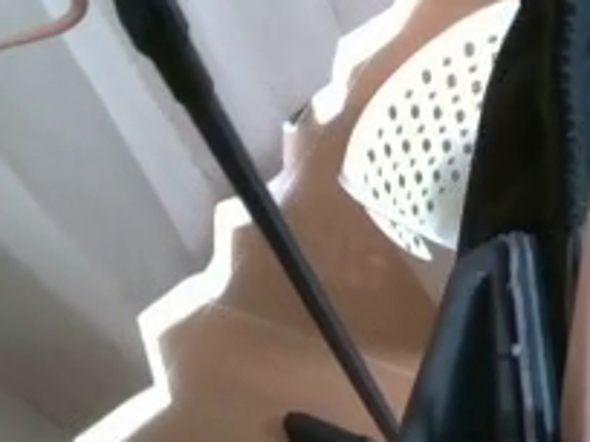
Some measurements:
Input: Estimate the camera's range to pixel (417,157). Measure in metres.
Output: That's 1.21 meters.
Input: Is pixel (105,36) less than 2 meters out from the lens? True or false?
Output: true
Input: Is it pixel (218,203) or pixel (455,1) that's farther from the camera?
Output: pixel (455,1)
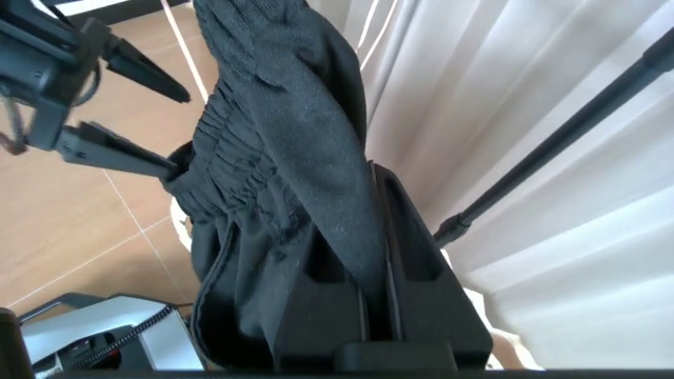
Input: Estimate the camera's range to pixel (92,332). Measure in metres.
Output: That's 0.89 meters.
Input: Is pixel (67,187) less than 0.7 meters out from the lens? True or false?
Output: false
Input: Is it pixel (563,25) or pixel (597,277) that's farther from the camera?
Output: pixel (597,277)
